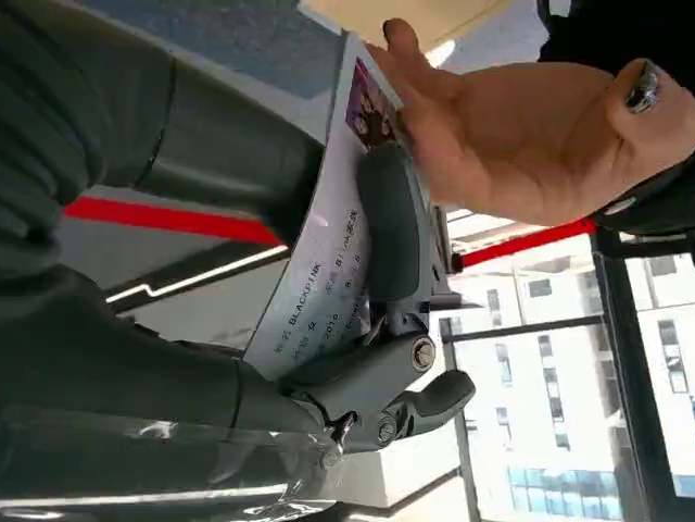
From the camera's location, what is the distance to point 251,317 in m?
3.986

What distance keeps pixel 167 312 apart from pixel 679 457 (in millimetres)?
4503

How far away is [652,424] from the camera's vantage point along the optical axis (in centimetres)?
272.0

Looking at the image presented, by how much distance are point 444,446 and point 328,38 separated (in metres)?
3.024

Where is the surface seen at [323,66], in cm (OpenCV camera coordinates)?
(-9.2, -75.4, 184.4)

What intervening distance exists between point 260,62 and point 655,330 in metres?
2.746

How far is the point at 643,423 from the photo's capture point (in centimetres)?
274.6

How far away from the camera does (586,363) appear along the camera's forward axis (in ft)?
10.425

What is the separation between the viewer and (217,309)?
14.228 feet

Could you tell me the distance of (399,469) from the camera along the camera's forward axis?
3134mm

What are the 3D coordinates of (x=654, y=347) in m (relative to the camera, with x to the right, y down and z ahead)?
(1.935, 0.546, 2.791)

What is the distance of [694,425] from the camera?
262.3 centimetres

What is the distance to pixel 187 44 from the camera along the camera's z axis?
166.4 centimetres

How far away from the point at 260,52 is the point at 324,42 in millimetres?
236

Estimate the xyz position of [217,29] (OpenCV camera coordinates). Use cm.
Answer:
(-42.8, -76.9, 160.2)

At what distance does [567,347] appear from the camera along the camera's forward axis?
10.759 ft
